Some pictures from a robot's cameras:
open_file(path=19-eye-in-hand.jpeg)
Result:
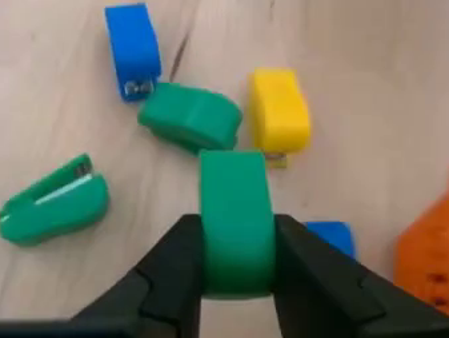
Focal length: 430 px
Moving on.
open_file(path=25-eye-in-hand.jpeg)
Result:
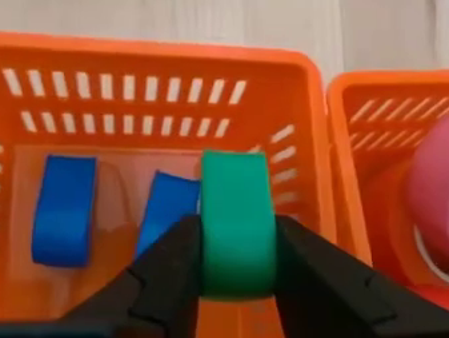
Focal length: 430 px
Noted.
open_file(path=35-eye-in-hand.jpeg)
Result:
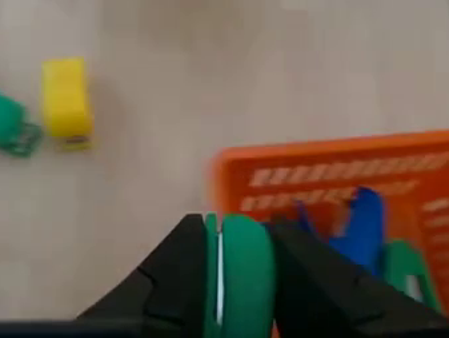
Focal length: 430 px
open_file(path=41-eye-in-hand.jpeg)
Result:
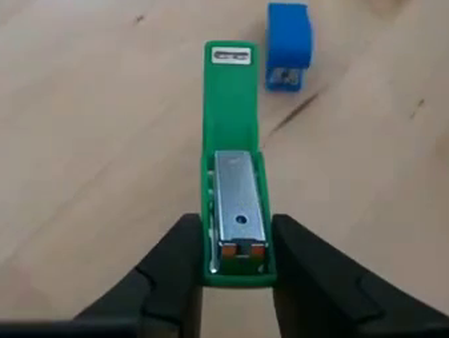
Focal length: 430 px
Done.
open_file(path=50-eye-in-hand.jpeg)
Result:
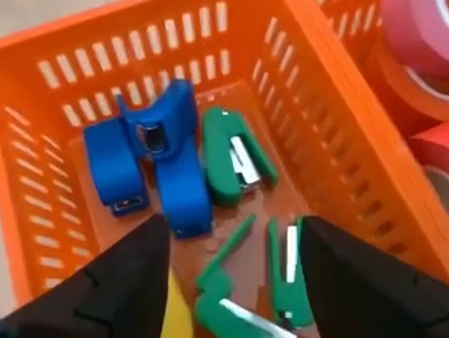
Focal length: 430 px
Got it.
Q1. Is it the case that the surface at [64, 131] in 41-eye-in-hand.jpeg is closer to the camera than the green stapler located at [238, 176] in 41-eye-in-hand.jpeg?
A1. nope

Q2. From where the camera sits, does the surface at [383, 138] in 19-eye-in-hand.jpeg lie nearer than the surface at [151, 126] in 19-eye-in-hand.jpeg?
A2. nope

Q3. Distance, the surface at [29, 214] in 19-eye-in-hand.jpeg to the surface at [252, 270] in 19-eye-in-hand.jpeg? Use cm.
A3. about 8.5 centimeters

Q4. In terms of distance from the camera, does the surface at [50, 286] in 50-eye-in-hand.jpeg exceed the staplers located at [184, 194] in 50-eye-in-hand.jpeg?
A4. nope

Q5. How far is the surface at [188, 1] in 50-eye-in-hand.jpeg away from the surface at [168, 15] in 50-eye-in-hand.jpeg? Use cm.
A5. about 0.9 centimeters

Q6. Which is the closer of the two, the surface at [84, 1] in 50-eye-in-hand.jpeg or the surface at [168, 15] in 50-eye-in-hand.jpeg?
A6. the surface at [168, 15] in 50-eye-in-hand.jpeg

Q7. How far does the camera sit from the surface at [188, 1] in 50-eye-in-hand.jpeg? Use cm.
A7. about 15.5 centimeters

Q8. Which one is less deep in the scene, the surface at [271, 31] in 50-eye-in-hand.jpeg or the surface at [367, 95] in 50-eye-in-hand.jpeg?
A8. the surface at [367, 95] in 50-eye-in-hand.jpeg

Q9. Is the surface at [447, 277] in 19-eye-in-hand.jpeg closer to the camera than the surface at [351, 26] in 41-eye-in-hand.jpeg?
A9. yep

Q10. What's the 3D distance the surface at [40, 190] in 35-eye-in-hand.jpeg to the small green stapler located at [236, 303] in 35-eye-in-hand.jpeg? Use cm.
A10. about 12.8 centimeters

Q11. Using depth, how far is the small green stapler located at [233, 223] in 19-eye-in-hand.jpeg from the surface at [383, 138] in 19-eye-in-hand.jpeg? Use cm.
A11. about 11.5 centimeters

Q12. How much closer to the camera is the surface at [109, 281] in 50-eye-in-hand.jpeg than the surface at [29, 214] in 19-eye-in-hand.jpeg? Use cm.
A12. 7.4 centimeters

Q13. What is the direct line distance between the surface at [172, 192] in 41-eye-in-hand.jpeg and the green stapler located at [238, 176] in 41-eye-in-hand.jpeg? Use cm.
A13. about 7.0 centimeters

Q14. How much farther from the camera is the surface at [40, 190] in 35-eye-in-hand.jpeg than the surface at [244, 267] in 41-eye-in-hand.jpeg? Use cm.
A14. 8.7 centimeters

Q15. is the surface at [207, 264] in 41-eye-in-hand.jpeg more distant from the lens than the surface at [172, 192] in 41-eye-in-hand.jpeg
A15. nope

